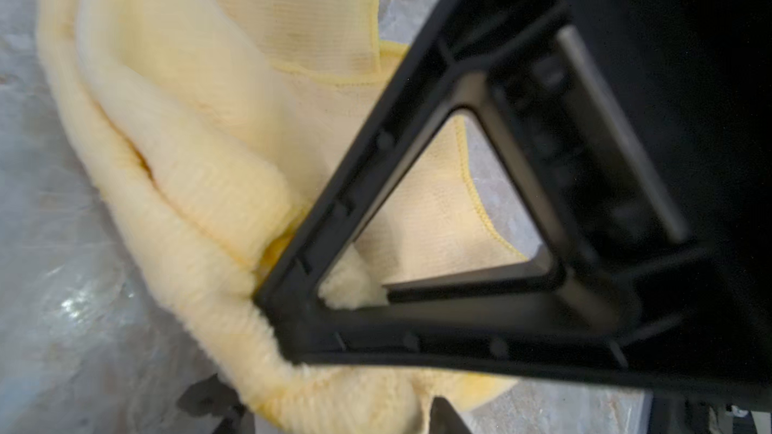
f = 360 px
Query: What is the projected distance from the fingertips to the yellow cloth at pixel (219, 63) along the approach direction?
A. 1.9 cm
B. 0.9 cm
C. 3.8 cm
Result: C
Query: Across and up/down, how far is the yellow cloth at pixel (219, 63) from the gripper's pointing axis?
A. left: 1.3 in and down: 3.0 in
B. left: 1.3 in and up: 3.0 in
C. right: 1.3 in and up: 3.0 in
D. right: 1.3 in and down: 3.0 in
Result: B
